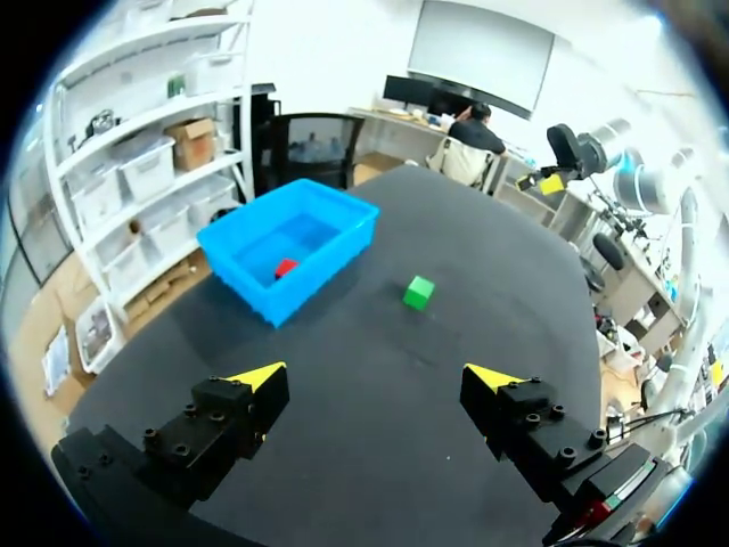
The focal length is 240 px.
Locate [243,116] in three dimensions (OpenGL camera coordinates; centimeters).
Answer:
(-72.7, 89.6, -95.5)

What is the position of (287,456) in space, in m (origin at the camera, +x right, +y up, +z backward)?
(-0.083, -0.169, -0.172)

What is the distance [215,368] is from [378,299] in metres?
0.230

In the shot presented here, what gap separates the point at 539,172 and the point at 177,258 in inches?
63.47

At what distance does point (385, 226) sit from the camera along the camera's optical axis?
0.466 metres

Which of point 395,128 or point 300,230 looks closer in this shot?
point 300,230

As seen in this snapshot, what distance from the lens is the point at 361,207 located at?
0.368m

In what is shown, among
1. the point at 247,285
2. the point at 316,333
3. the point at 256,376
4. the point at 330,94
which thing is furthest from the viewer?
the point at 330,94

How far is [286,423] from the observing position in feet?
0.639

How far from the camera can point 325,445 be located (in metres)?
0.188

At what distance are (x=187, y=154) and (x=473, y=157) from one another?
198.7cm

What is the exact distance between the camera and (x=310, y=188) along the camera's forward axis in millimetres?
399

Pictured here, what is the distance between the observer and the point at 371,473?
6.84 inches

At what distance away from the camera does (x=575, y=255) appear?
0.589m

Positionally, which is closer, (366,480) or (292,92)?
(366,480)

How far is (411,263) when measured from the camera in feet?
1.301

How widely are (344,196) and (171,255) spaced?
1271 millimetres

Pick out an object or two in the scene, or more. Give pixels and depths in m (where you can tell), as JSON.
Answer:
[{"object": "red cube", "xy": [286, 267]}, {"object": "blue plastic box", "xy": [253, 267], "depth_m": 0.326}]
